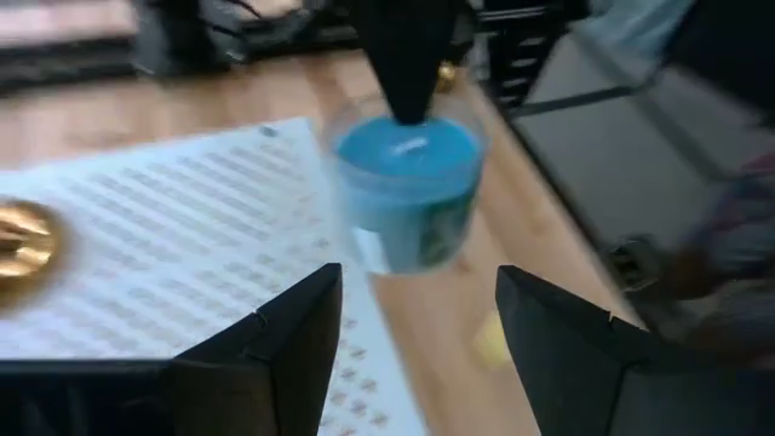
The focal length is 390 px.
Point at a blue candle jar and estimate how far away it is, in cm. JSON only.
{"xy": [429, 170], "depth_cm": 12.3}
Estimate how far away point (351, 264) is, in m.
0.22
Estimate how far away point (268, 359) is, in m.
0.06
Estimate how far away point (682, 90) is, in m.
1.92
